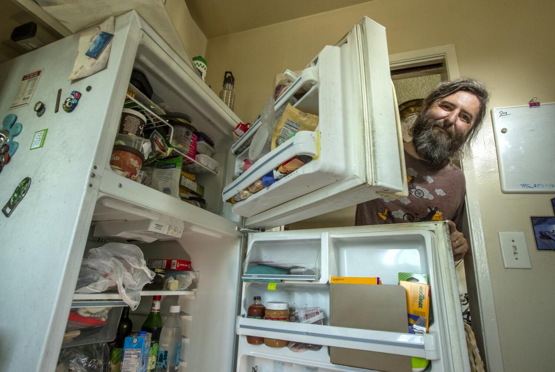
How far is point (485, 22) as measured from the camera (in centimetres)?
141

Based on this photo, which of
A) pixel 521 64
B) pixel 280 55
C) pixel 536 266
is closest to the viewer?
pixel 536 266

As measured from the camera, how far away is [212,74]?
1.97 metres

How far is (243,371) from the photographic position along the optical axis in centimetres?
96

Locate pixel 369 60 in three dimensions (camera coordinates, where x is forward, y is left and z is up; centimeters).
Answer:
(69, -23, 31)

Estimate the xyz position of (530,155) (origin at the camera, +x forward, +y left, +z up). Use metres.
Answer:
(1.18, -1.06, 0.13)

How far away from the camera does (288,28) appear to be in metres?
1.85

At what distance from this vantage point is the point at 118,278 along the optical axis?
2.52 ft

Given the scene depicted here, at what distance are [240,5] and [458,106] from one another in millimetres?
1409

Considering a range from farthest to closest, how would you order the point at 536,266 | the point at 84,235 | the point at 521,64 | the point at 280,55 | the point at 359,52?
the point at 280,55 → the point at 521,64 → the point at 536,266 → the point at 359,52 → the point at 84,235

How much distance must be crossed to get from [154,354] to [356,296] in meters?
0.72

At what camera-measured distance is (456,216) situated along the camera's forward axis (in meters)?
1.25

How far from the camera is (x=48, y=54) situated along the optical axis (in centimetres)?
91

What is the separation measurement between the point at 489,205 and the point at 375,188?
86cm

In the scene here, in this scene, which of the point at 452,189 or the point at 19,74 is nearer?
the point at 19,74

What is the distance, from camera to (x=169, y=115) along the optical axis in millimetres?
1133

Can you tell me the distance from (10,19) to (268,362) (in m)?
1.54

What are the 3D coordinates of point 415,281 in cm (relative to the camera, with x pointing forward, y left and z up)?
(76, -37, -26)

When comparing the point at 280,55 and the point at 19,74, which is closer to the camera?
the point at 19,74

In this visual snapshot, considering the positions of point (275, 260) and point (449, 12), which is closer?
point (275, 260)

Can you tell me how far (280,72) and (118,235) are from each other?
1302 mm

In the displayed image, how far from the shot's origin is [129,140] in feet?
2.76

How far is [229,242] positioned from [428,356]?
0.77m
